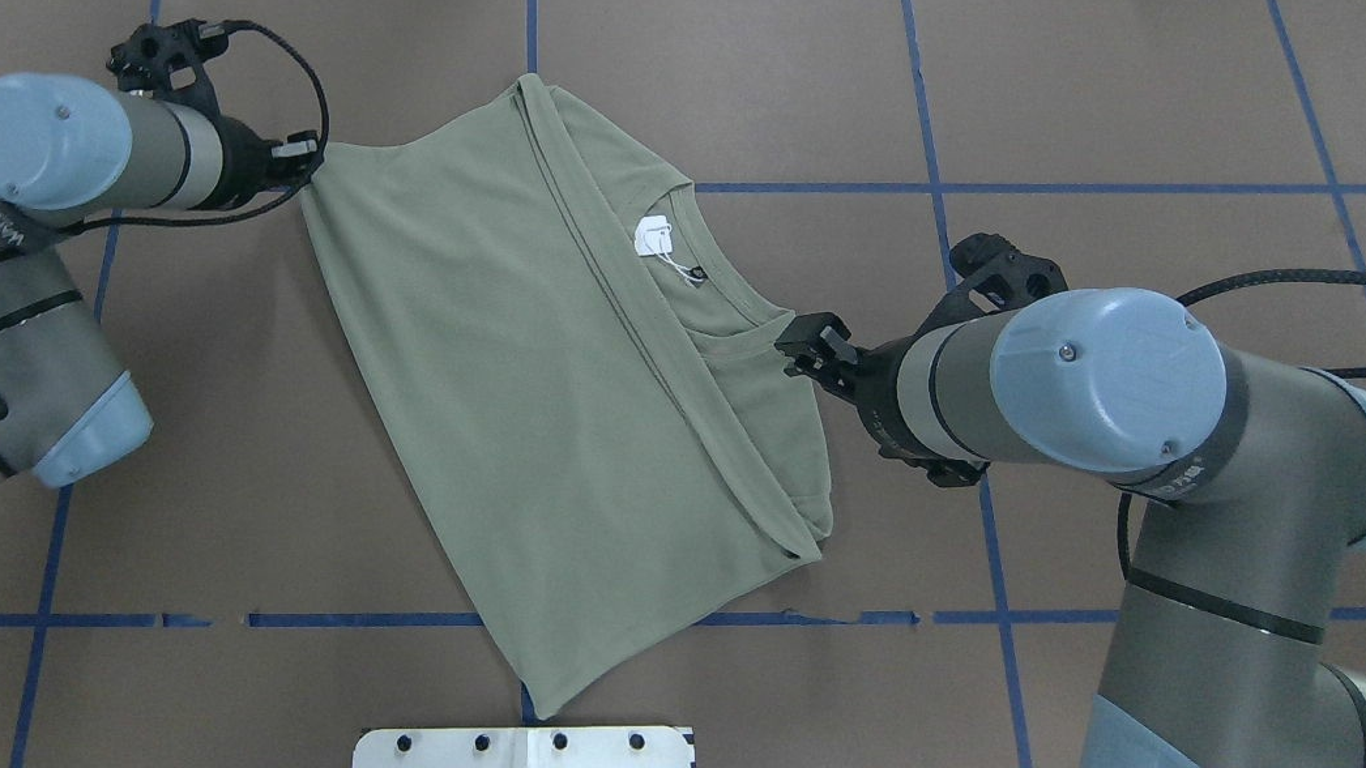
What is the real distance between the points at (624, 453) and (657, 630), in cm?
14.7
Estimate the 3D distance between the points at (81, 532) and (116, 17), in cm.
53.7
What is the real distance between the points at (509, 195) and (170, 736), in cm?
54.0
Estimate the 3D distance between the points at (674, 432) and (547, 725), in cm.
25.9
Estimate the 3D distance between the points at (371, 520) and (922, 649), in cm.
47.4
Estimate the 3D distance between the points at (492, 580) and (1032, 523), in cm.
46.7
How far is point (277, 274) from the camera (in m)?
0.86
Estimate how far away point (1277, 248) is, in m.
0.89
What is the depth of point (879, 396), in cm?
53.4
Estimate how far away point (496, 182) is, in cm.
89.2
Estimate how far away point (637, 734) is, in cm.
71.4
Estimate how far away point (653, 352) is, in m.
0.83
